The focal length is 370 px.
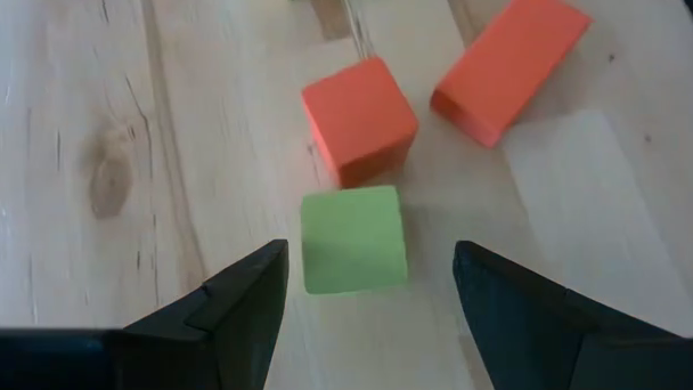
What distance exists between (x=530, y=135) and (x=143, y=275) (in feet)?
0.514

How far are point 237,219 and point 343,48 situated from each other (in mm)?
83

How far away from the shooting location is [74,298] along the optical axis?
136 millimetres

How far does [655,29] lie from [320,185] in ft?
0.496

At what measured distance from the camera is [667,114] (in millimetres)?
142

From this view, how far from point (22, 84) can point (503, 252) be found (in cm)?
21.1

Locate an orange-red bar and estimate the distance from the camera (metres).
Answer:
(510, 62), 0.132 metres

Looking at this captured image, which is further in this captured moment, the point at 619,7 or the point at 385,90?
the point at 619,7

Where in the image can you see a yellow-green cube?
[353, 237]

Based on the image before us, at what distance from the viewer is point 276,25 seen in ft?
0.523

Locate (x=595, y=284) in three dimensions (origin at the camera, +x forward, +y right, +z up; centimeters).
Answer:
(12.9, 8.8, -3.2)

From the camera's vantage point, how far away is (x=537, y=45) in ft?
0.438

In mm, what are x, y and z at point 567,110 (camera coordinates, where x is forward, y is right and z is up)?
(144, 87, 33)

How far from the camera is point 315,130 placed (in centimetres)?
12.0

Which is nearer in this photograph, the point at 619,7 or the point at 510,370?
the point at 510,370

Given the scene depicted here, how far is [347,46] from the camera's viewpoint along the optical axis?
0.155 meters

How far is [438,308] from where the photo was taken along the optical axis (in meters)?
0.130

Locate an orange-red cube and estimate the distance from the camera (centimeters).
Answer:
(361,119), 11.5 centimeters

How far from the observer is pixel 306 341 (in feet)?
0.423

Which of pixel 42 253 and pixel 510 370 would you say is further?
pixel 42 253
